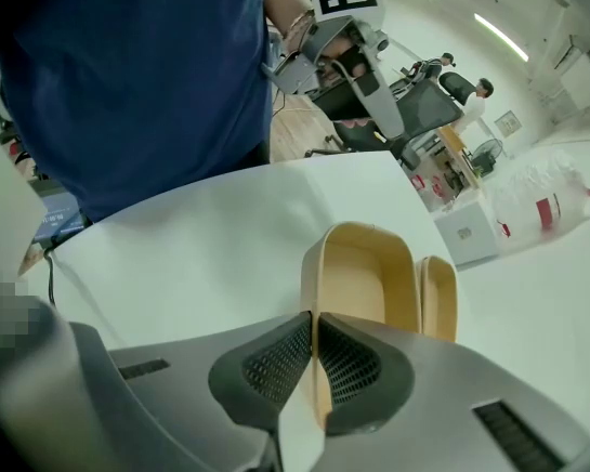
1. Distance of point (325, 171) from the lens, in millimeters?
about 275 millimeters
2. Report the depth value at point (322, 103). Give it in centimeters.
about 17.2 centimeters
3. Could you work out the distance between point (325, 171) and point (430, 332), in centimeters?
about 36.0 centimeters
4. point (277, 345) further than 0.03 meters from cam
yes
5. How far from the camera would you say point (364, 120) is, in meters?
about 0.165 meters
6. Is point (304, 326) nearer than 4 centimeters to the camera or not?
no
